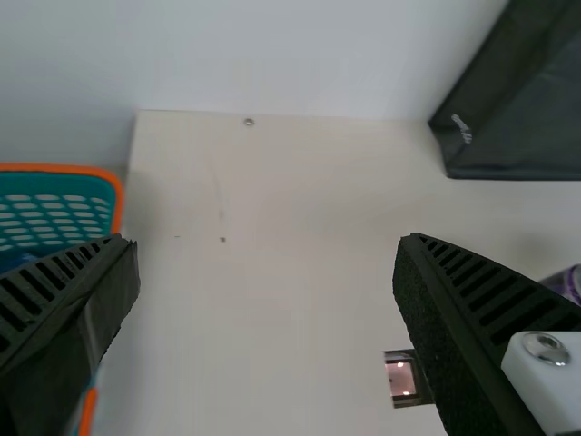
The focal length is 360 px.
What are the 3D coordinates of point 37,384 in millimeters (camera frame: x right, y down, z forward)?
(-48, 33, 67)

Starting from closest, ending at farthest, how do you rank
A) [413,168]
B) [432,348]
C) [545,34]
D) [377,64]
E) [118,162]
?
[432,348]
[545,34]
[377,64]
[413,168]
[118,162]

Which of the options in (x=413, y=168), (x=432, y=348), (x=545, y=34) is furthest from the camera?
(x=413, y=168)

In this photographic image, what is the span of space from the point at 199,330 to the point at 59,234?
290 mm

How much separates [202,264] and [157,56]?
11.24 inches

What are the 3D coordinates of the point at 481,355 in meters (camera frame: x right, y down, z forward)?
(0.038, 0.028, 0.069)

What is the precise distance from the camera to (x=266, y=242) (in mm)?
470

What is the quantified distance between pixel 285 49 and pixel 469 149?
30.6 centimetres

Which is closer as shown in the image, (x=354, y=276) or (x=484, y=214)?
(x=354, y=276)

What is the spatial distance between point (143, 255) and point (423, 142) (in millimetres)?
477

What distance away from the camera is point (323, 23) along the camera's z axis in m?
0.46

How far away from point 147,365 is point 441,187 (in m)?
0.48

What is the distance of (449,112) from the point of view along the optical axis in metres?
0.56

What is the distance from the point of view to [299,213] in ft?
1.64

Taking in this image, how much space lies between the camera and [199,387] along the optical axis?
37.6 cm

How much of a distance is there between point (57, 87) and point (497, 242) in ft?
2.22

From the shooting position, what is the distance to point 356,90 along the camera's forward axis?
56.0cm

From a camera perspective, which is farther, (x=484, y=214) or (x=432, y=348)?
(x=484, y=214)

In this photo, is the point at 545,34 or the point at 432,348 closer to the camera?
the point at 432,348

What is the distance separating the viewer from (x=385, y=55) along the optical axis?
1.673 feet

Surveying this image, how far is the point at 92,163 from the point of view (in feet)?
2.08

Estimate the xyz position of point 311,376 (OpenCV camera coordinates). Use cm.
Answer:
(2.4, 18.5, 39.7)

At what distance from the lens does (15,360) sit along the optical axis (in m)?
0.06
